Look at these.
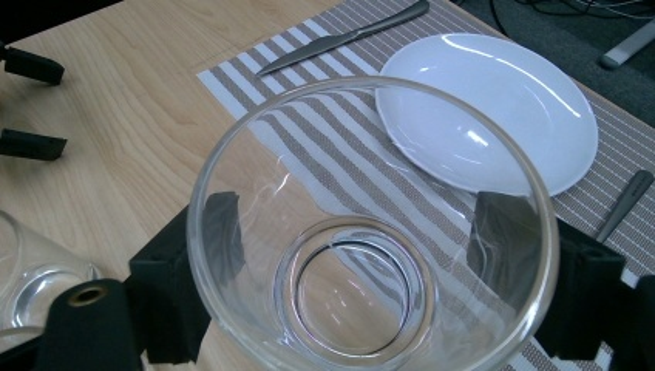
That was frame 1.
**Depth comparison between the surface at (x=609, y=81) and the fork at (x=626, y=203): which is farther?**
the surface at (x=609, y=81)

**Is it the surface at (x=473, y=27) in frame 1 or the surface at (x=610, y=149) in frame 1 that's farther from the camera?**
the surface at (x=473, y=27) in frame 1

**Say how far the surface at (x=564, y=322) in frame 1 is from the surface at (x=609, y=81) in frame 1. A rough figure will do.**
64 inches

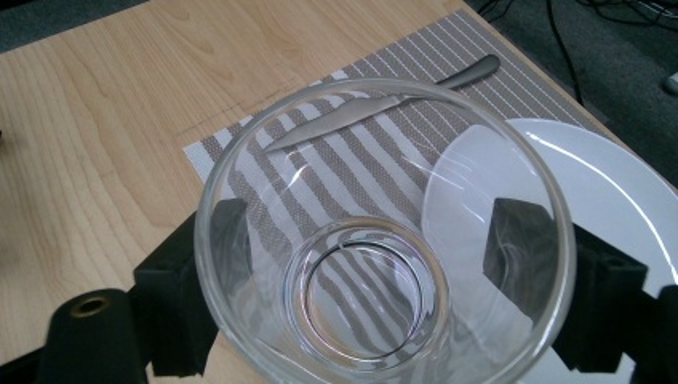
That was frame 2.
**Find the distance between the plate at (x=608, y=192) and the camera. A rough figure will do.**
10 inches

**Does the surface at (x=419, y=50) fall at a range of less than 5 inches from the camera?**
no

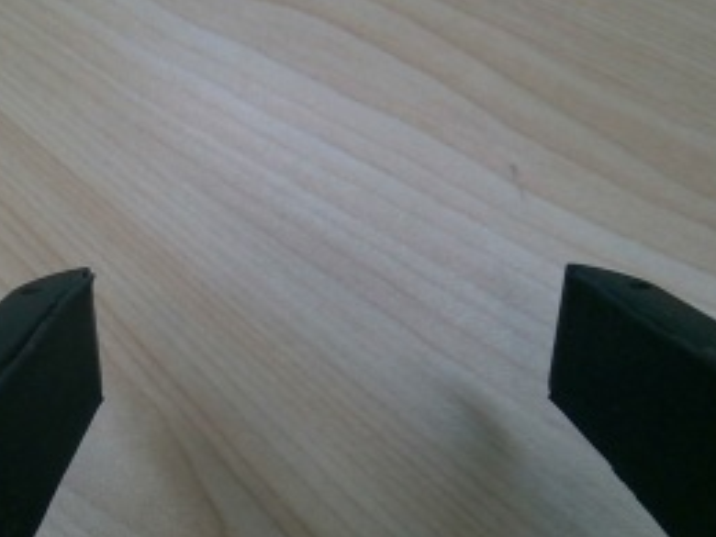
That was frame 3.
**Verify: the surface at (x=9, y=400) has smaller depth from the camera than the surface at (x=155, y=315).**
yes

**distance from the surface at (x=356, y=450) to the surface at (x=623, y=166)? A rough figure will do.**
4 inches

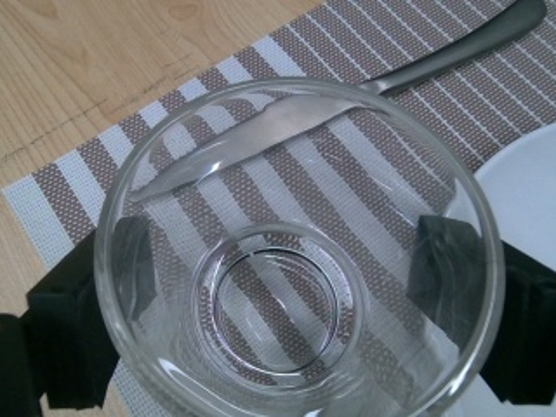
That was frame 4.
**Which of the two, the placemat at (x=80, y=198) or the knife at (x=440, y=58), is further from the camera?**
the knife

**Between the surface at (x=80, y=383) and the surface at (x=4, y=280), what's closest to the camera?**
the surface at (x=80, y=383)

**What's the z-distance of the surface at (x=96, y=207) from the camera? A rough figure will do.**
6 inches

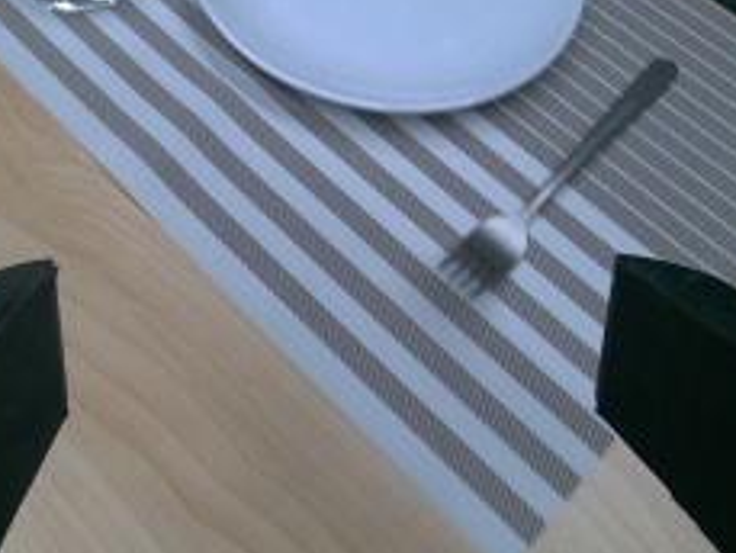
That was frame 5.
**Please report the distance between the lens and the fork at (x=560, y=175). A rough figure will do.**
13 inches

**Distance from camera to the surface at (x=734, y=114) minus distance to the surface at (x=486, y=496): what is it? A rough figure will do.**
4 inches

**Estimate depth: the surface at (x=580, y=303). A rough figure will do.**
12 inches

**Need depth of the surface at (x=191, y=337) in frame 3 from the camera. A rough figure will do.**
5 inches

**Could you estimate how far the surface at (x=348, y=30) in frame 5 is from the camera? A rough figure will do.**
14 inches

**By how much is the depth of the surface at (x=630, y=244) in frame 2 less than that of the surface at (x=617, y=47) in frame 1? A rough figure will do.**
42 inches

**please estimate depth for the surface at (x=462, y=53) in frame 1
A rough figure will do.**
14 inches

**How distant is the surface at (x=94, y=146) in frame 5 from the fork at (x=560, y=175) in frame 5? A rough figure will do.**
8 inches

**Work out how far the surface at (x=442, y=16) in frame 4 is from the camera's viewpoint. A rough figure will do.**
8 inches

